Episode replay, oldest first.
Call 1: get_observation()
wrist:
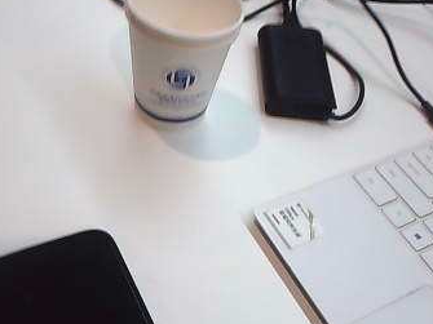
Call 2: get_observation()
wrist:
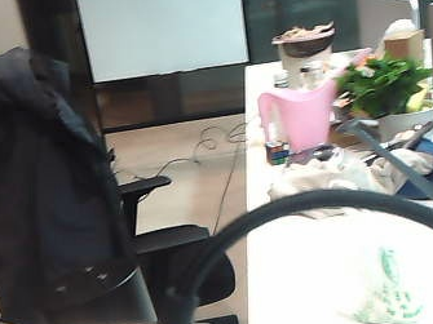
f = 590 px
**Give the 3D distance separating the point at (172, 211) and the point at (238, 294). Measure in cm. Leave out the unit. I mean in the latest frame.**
104.9

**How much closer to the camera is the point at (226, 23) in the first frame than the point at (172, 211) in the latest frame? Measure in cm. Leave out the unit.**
300.4

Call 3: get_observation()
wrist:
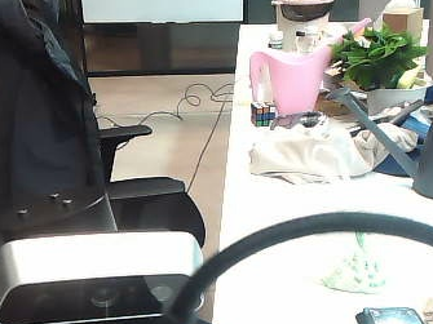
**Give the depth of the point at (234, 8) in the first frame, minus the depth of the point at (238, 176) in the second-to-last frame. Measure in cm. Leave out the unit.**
-339.2

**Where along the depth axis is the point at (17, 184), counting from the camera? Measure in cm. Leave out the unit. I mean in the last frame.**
154.8

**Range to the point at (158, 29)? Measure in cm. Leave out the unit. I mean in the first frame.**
34.5

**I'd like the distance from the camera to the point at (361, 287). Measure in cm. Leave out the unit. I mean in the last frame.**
89.1

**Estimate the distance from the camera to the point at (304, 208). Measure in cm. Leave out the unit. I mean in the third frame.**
117.8

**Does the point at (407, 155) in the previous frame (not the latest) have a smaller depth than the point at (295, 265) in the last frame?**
No.

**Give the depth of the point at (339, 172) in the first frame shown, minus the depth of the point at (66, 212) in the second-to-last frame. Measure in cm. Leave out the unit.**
-115.3

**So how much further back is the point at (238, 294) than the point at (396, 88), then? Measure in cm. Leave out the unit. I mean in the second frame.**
86.2

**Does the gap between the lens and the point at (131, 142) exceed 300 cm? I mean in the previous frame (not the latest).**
Yes.

